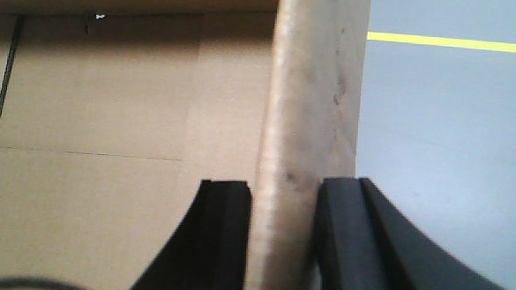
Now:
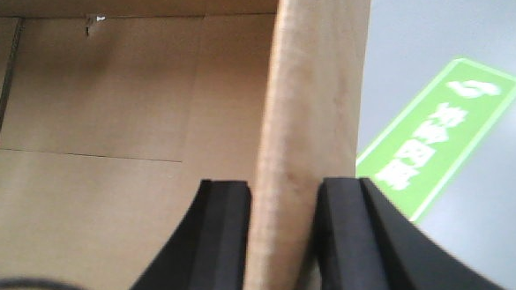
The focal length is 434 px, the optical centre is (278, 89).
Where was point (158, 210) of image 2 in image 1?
[162, 207]
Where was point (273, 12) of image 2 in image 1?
[274, 11]
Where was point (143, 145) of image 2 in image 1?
[147, 144]
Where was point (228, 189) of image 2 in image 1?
on the gripper
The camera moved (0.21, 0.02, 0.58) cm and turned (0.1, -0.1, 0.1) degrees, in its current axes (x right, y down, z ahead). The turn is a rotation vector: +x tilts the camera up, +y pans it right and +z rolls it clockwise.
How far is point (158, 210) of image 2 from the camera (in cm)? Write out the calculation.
Same point in image 1: (162, 207)
Lens distortion: small
Without the rotation = (162, 207) rotated by (-0.1, 0.1, -0.1) degrees = (163, 208)
Parallax in x = 163 - 158 = 5 px, too small to triangulate
Depth by eye ≈ 33.7 cm
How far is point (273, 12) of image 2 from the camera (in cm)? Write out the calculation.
Same point in image 1: (274, 11)
Lens distortion: small
Without the rotation = (274, 11) rotated by (-0.1, 0.1, -0.1) degrees = (275, 12)
Parallax in x = 275 - 273 = 2 px, too small to triangulate
Depth by eye ≈ 35.2 cm
